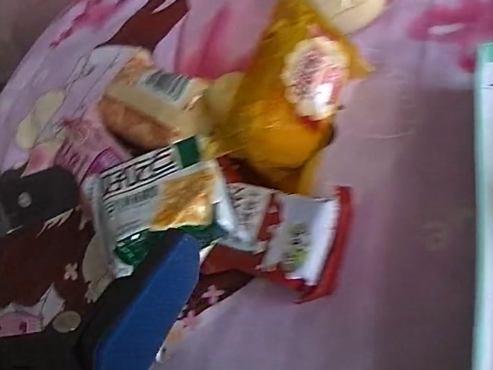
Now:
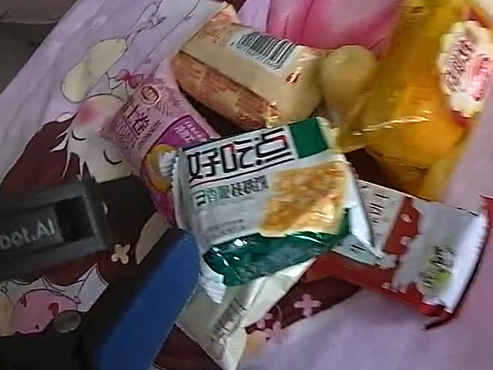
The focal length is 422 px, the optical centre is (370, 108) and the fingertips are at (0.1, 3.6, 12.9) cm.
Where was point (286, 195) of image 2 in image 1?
[171, 198]
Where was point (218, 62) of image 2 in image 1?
[131, 100]
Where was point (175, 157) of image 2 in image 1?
[95, 179]
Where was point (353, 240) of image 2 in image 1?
[223, 229]
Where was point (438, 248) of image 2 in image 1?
[295, 231]
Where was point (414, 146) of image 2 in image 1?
[274, 150]
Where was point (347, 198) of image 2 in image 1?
[215, 195]
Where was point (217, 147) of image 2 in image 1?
[123, 168]
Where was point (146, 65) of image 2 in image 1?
[80, 110]
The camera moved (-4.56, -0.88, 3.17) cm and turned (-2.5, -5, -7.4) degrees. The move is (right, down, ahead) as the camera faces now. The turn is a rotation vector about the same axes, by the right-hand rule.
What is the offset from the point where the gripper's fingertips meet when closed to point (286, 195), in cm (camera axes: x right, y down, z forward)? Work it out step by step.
In image 1: (171, 198)
Lens distortion: too large to triangulate
Estimated depth ≈ 13.8 cm
Right of the camera = (x − centre x) × depth ÷ focal length = (286 − 370) × 13.8 ÷ 422 = -2.7 cm
Down from the camera = (y − centre y) × depth ÷ focal length = (195 − 108) × 13.8 ÷ 422 = 2.8 cm
From the fingertips = (right, down, depth) − fingertips = (-2.7, 2.8, 13.8) − (0.1, 3.6, 12.9) = (-2.8, -0.8, 0.9) cm
Between the fingers? maybe
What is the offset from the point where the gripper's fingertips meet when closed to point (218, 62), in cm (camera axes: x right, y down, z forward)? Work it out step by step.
In image 1: (131, 100)
Lens distortion: too large to triangulate
Estimated depth ≈ 21.7 cm
Right of the camera ≈ -8.3 cm
Down from the camera ≈ -2.5 cm
From the fingertips = (right, down, depth) − fingertips = (-8.3, -2.5, 21.7) − (0.1, 3.6, 12.9) = (-8.4, -6.1, 8.8) cm
Between the fingers? no
